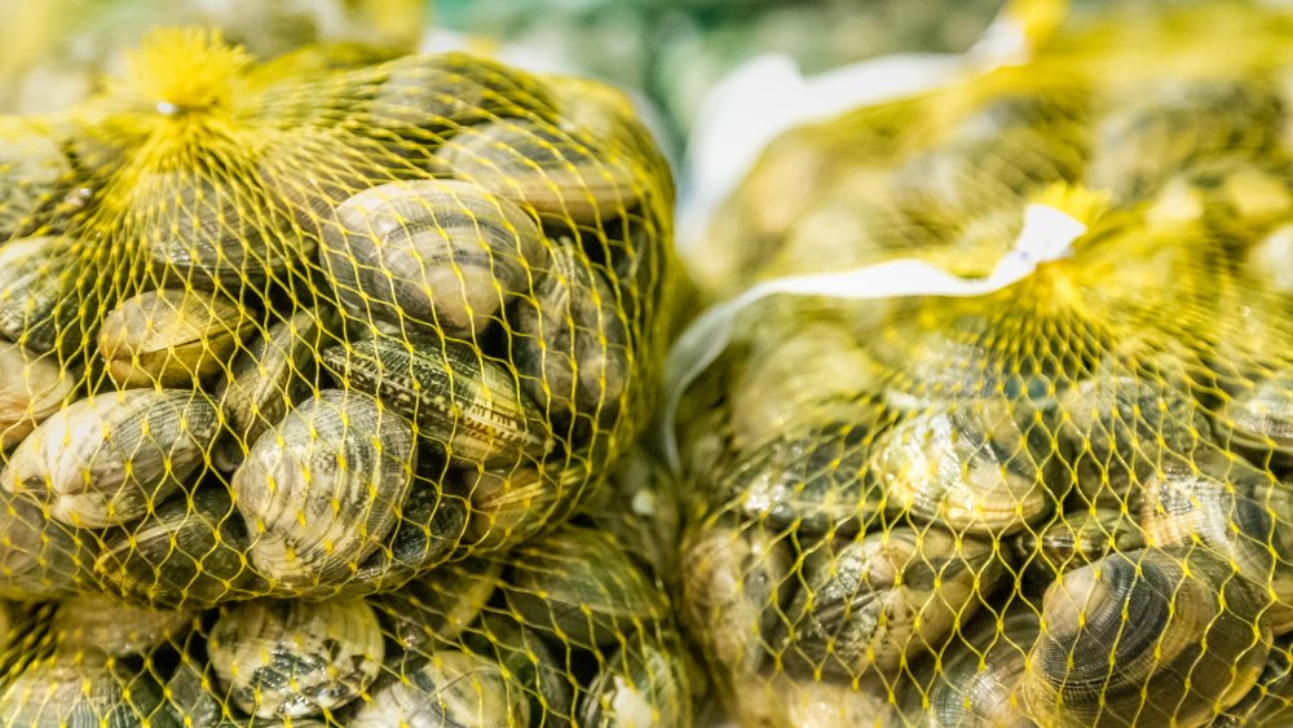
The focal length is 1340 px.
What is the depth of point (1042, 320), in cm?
26.2
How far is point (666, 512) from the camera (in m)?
0.278
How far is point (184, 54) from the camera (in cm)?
24.5
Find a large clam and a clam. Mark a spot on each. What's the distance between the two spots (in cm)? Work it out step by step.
Large clam: pixel (429, 255), depth ≈ 22.8 cm
Clam: pixel (885, 599), depth ≈ 23.8 cm
Difference in the image plane ≈ 9.9 cm
Depth difference = 23.8 - 22.8 = 1.0 cm
Total distance = sqrt(difference in the image plane^2 + depth difference^2) = sqrt(9.9^2 + 1.0^2) = 10.0 cm
